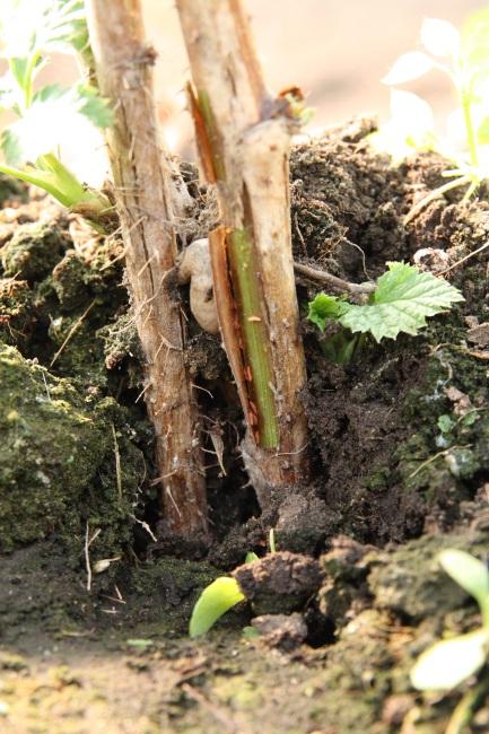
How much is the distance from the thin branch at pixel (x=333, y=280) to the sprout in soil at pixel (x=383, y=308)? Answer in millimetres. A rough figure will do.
14 millimetres
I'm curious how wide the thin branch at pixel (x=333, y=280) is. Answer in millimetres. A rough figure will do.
3 millimetres
